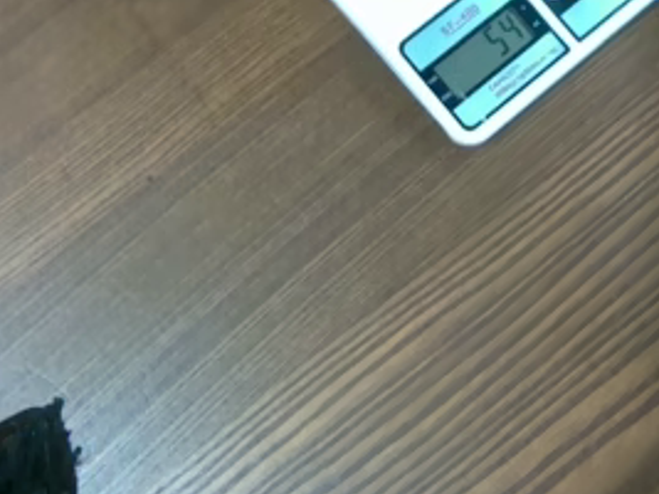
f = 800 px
### distance camera the scale near (x=529, y=3)
0.378 m

### I'd like the distance from the camera to the surface at (x=433, y=282).
0.389 m

### How far back from the lens is the surface at (x=635, y=450)?
0.369 m

### Work out how far the surface at (x=593, y=463) is from the camera's viewpoint.
0.371 m

### Please determine how far apart the surface at (x=477, y=228) and the scale near (x=529, y=3) are.
0.114 m

